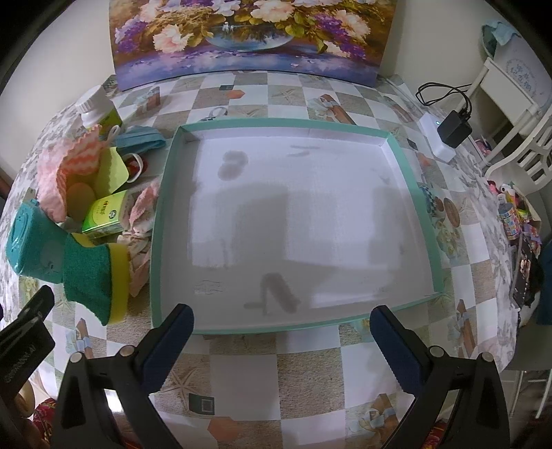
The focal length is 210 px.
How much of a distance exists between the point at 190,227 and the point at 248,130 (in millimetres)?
140

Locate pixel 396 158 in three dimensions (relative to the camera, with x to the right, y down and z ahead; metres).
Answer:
(0.165, -0.120, 0.250)

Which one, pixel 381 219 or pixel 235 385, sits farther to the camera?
pixel 381 219

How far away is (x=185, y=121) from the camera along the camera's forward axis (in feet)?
0.84

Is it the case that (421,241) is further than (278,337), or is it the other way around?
(421,241)

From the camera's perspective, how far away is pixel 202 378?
15.3 cm

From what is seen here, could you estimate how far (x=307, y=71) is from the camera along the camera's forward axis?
0.33 meters

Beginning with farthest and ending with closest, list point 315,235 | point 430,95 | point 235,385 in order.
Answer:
1. point 430,95
2. point 315,235
3. point 235,385

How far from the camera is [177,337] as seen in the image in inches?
3.30

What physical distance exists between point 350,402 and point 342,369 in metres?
0.04

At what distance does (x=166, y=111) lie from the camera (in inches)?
10.28

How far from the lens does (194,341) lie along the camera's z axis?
16.6 cm

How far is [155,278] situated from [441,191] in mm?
404

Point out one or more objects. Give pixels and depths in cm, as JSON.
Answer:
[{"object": "bare tray", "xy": [157, 221], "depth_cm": 17.2}]

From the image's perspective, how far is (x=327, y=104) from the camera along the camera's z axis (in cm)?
29.1

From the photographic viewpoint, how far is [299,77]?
31.9cm

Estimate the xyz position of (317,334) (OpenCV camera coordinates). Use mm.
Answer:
(35, 84, 181)

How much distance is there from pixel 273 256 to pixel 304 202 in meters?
0.07
